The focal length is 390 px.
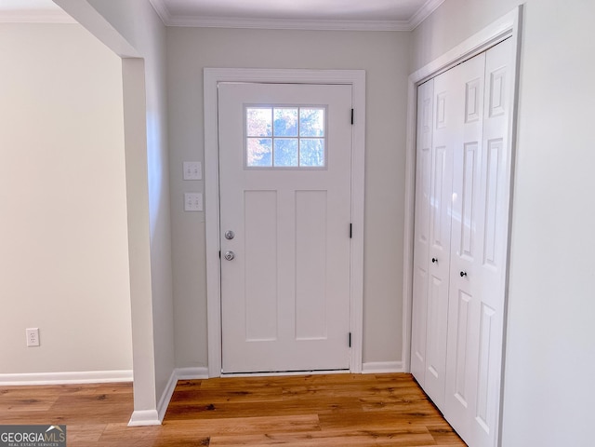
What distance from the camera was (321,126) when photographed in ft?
8.74

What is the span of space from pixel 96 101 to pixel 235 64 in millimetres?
920

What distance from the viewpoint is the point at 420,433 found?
213 centimetres

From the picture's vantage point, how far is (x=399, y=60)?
266 cm

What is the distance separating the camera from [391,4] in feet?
7.60

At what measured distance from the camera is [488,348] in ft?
5.96

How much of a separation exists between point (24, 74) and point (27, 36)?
23 cm

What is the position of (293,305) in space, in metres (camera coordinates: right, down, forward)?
(-0.03, 0.58, 2.75)

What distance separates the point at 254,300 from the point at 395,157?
4.55 feet

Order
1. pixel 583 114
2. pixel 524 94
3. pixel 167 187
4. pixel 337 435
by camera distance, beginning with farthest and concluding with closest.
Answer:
1. pixel 167 187
2. pixel 337 435
3. pixel 524 94
4. pixel 583 114

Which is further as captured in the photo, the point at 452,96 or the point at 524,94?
the point at 452,96

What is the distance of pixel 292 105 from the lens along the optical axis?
263 cm

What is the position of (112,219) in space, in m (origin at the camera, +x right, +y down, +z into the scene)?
(-1.21, -0.03, 2.58)

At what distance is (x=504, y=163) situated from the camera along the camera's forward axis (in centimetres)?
164

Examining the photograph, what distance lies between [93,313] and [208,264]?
0.83 metres

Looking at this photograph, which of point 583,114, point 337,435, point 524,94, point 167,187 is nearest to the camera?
point 583,114

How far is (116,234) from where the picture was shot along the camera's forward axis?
8.51 feet

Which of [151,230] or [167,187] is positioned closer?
[151,230]

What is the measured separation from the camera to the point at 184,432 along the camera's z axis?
7.04 ft

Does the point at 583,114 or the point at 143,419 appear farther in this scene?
the point at 143,419

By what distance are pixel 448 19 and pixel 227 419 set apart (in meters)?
2.54

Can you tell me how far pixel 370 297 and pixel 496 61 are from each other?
5.45ft

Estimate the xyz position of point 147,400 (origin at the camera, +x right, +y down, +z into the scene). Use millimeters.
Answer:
(-841, 992, 2201)
